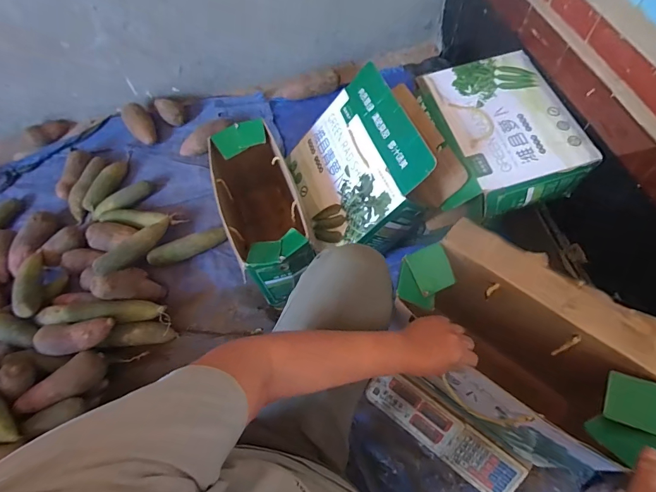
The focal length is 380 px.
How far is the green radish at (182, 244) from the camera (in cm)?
99.7
